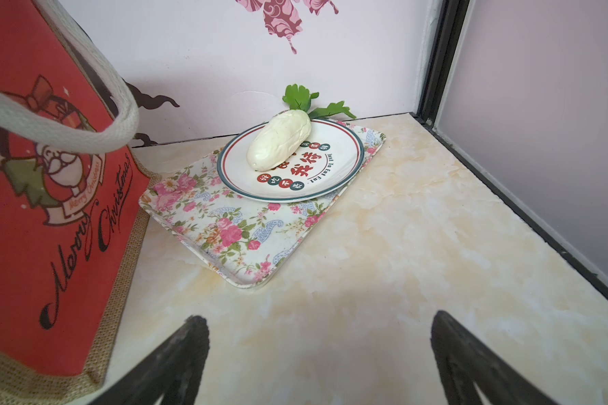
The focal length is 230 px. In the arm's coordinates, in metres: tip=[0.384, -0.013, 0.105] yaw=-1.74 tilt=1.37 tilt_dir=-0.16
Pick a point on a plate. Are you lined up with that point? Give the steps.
Plate: pixel (326, 159)
Spot straight below the gripper: (328, 398)
Error right in the picture ≈ 0.004 m
Error up in the picture ≈ 0.249 m
Picture right, in the arm's axes = (cos(yaw), sin(yaw)) = (cos(-1.74), sin(-1.74)) = (-0.168, -0.986)
Picture up, in the arm's axes = (-sin(yaw), cos(yaw)) = (0.986, -0.168)
Move = error right · picture right + error up · picture up = 0.004 · (-0.168, -0.986) + 0.249 · (0.986, -0.168) = (0.245, -0.046) m
Goal = tip + move = (0.384, -0.013) + (0.245, -0.046) = (0.629, -0.059) m
Length of the move = √(0.245² + (-0.046)²) = 0.249 m
Lined up (within 0.02 m)? 0.249 ≥ 0.02, so no
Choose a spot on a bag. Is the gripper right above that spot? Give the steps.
Bag: pixel (73, 221)
Spot straight below the gripper: (328, 398)
Error right in the picture ≈ -0.208 m
Error up in the picture ≈ 0.094 m
Picture right, in the arm's axes = (cos(yaw), sin(yaw)) = (cos(-1.74), sin(-1.74)) = (-0.168, -0.986)
Picture up, in the arm's axes = (-sin(yaw), cos(yaw)) = (0.986, -0.168)
Move = error right · picture right + error up · picture up = -0.208 · (-0.168, -0.986) + 0.094 · (0.986, -0.168) = (0.128, 0.189) m
Goal = tip + move = (0.384, -0.013) + (0.128, 0.189) = (0.512, 0.176) m
Length of the move = √(0.128² + 0.189²) = 0.228 m
Lined up (within 0.02 m)? 0.228 ≥ 0.02, so no
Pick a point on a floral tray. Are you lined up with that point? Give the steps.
Floral tray: pixel (242, 234)
Spot straight below the gripper: (328, 398)
Error right in the picture ≈ -0.090 m
Error up in the picture ≈ 0.131 m
Picture right, in the arm's axes = (cos(yaw), sin(yaw)) = (cos(-1.74), sin(-1.74)) = (-0.168, -0.986)
Picture up, in the arm's axes = (-sin(yaw), cos(yaw)) = (0.986, -0.168)
Move = error right · picture right + error up · picture up = -0.090 · (-0.168, -0.986) + 0.131 · (0.986, -0.168) = (0.144, 0.067) m
Goal = tip + move = (0.384, -0.013) + (0.144, 0.067) = (0.528, 0.054) m
Length of the move = √(0.144² + 0.067²) = 0.159 m
Lined up (within 0.02 m)? 0.159 ≥ 0.02, so no
